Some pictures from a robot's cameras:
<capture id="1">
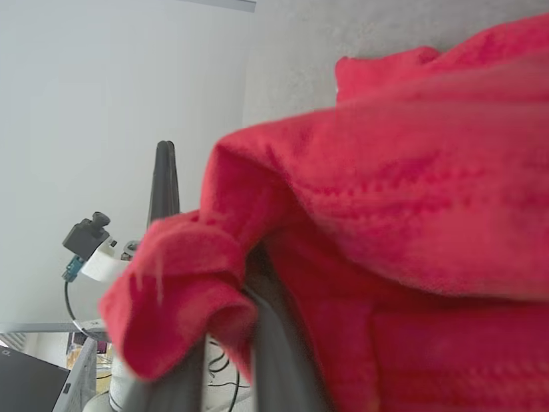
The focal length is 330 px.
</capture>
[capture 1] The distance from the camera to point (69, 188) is 71 cm.
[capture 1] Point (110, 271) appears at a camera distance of 28 cm.
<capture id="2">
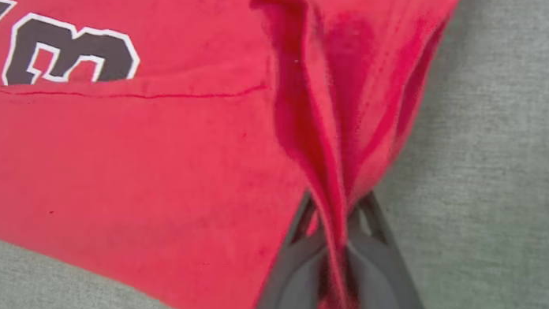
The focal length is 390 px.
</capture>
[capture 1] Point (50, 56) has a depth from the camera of 65 cm.
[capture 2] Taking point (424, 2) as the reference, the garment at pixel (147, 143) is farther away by 4 cm.
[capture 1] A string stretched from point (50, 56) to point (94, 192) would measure 31 cm.
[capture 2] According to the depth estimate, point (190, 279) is 16 cm from the camera.
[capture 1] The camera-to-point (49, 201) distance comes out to 70 cm.
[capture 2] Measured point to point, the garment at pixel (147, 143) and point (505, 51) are 15 cm apart.
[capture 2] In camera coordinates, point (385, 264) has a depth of 7 cm.
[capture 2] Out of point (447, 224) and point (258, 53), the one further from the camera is point (258, 53).
